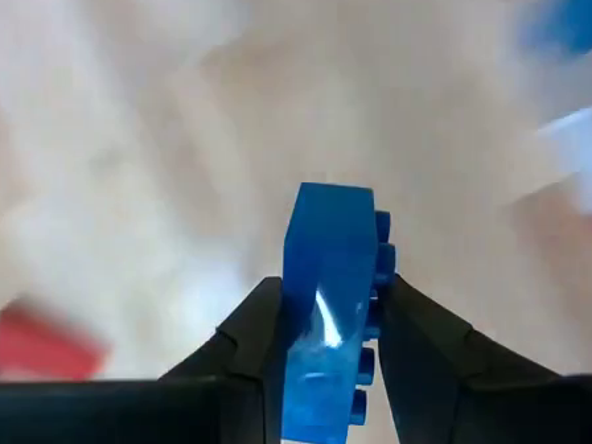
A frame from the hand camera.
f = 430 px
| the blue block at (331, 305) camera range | 9.0 centimetres |
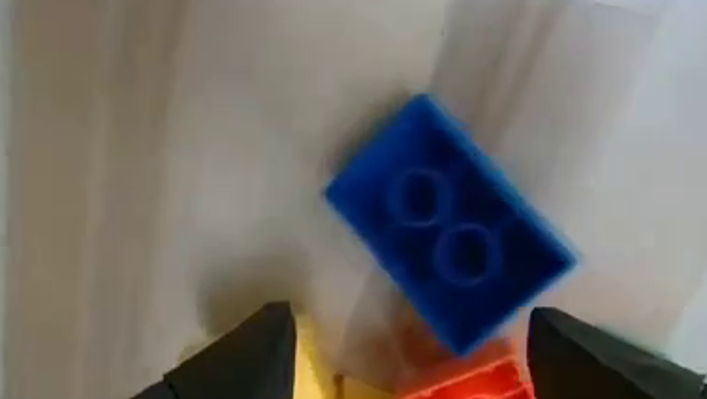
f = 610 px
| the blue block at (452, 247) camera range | 12.8 centimetres |
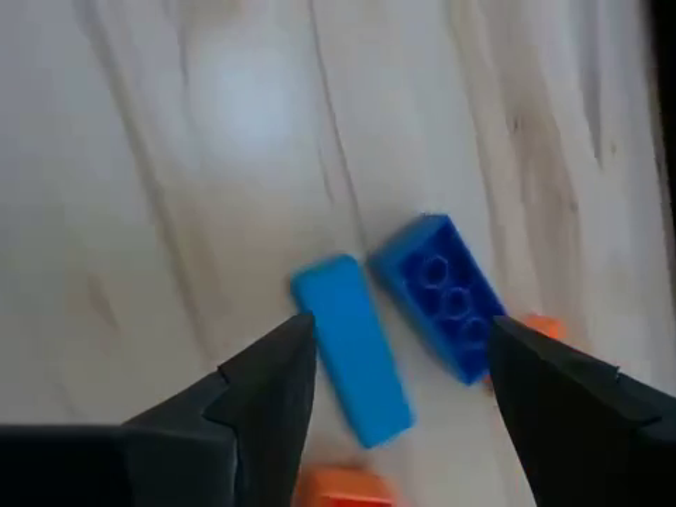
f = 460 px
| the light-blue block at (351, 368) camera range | 17.4 centimetres |
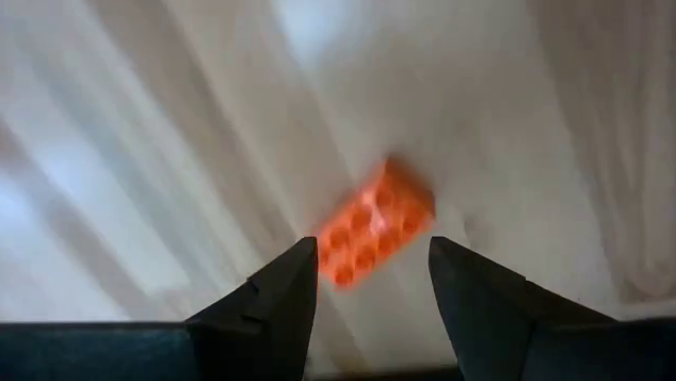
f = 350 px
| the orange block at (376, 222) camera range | 16.4 centimetres |
